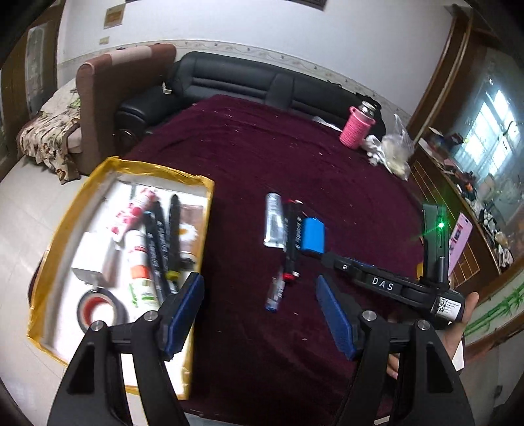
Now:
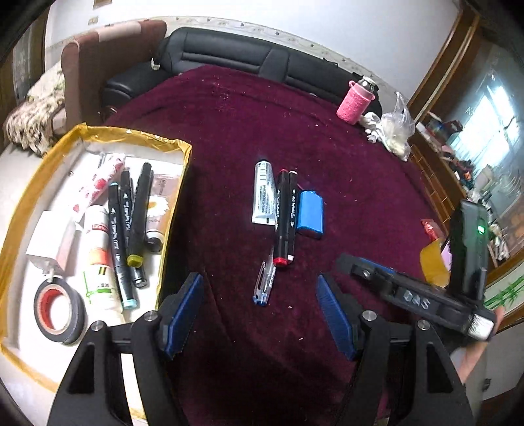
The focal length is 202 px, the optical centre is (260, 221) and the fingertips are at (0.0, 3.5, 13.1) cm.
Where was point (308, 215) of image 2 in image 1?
[311, 238]
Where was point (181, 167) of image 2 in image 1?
[205, 199]
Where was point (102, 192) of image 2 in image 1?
[139, 218]
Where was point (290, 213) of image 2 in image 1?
[295, 237]
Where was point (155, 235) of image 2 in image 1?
[188, 256]
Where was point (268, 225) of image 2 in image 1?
[277, 248]
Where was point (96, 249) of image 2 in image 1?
[138, 266]
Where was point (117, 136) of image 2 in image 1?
[147, 170]
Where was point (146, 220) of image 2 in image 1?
[179, 243]
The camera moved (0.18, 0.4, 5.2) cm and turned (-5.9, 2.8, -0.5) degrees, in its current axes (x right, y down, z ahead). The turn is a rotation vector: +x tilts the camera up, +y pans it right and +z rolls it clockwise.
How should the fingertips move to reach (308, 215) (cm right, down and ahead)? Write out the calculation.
Same point in image 1: (311, 238)
Lens distortion: small
Corrected for the turn = (311, 238) rotated by (5.9, -2.8, 0.5) degrees = (300, 217)
Disparity in x = 300 - 308 = -8 px, too small to triangulate
Depth by eye ≈ 25.2 cm
Right of the camera = (x - centre x) × depth / focal length = (308 - 260) × 25.2 / 202 = 6.0 cm
Down from the camera = (y - centre y) × depth / focal length = (215 - 221) × 25.2 / 202 = -0.7 cm
From the fingertips = (right, down, depth) - fingertips = (6.0, -0.7, 25.2) - (0.0, 3.5, 13.1) = (6.0, -4.2, 12.1) cm
Is that point where the fingertips would close? no
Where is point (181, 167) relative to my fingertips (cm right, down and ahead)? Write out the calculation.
Same point in image 1: (205, 199)
Lens distortion: too large to triangulate
Depth by eye ≈ 24.3 cm
Right of the camera ≈ -10.3 cm
Down from the camera ≈ -7.1 cm
From the fingertips = (right, down, depth) - fingertips = (-10.3, -7.1, 24.3) - (0.0, 3.5, 13.1) = (-10.3, -10.6, 11.2) cm
Is that point where the fingertips would close? no
